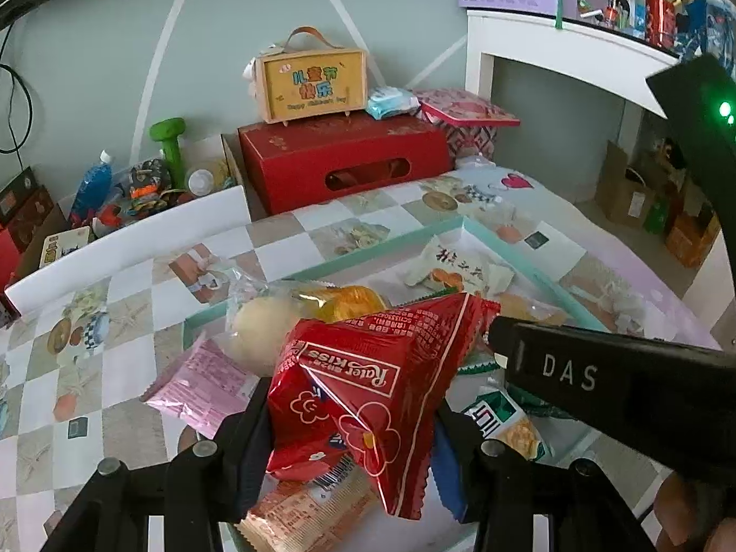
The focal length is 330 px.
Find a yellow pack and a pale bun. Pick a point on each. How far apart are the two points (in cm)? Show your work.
Yellow pack: at (346, 301), depth ≈ 22.6 cm
Pale bun: at (259, 329), depth ≈ 22.2 cm
Offset across the image ≈ 6.2 cm
Depth offset = 22.6 - 22.2 = 0.4 cm
Straight-line distance = sqrt(offset across the image^2 + depth offset^2) = sqrt(6.2^2 + 0.4^2) = 6.2 cm
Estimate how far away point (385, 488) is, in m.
0.082
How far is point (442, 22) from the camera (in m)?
0.579
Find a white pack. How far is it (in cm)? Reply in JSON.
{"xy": [460, 264], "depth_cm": 28.5}
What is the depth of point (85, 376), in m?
0.241
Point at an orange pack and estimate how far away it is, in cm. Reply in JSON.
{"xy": [303, 530], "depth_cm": 13.2}
